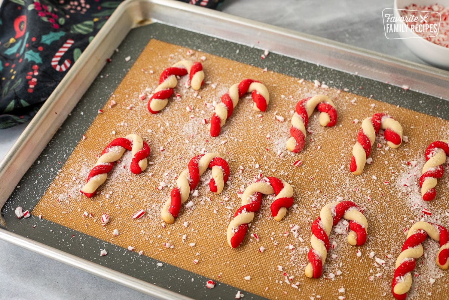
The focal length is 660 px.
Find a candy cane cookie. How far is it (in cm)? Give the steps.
Pixel: (326, 229)
Edge pixels: (304, 272), (355, 204)
Apparent size = sqrt((355 - 304)**2 + (272 - 204)**2) = 85 px
Physical size ~ 8.0 cm
Distance = focal length * physical size / apparent size = 660 * 8.0 / 85 = 62.1 cm
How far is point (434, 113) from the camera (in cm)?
70.1
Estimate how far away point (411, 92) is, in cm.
71.6
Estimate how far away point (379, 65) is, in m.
0.719
